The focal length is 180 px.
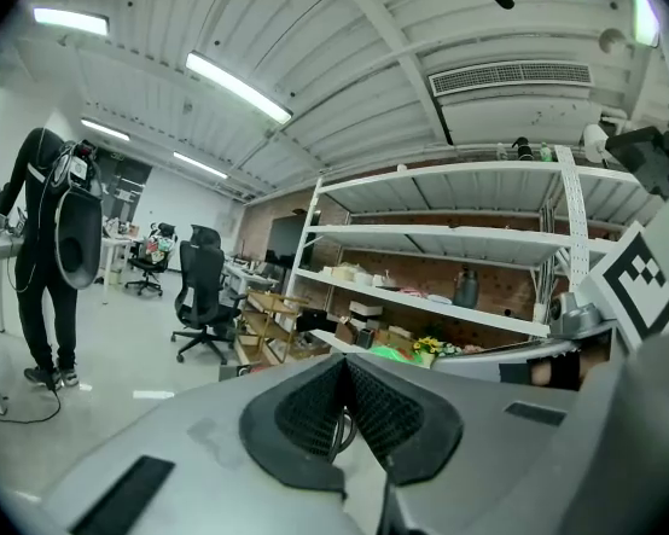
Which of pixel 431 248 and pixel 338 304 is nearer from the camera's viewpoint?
pixel 431 248

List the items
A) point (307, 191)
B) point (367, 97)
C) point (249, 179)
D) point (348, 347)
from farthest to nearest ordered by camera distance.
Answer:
point (249, 179)
point (307, 191)
point (367, 97)
point (348, 347)

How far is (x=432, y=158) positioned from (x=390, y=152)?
514 millimetres

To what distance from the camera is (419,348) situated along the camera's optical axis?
1100 millimetres

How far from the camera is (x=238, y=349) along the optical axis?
162.3 centimetres

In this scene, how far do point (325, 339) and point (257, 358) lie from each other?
89.1cm

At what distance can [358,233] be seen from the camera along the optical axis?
140.3 centimetres

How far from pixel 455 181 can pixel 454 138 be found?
31.04 inches

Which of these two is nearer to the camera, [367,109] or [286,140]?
[367,109]

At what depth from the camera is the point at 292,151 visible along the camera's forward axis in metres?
2.533

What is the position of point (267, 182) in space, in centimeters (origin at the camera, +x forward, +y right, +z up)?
(432.8, -173.8, 217.0)

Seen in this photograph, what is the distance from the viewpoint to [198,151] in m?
3.013

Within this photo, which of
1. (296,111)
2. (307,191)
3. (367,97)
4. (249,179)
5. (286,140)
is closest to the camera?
(367,97)

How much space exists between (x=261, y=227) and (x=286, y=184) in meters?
1.224

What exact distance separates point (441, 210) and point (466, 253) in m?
0.514

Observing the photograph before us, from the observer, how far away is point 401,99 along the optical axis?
1407 mm

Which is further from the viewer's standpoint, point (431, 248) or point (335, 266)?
point (335, 266)

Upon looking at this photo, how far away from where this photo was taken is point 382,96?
143.4cm

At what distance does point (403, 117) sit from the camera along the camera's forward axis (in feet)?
5.364

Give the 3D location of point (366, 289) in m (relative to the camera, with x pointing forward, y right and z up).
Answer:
(1.171, 0.208, -0.142)

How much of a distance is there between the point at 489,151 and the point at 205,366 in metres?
3.242

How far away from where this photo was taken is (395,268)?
69.75 inches

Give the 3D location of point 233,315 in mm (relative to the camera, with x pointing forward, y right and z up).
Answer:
(1598, -959, -460)
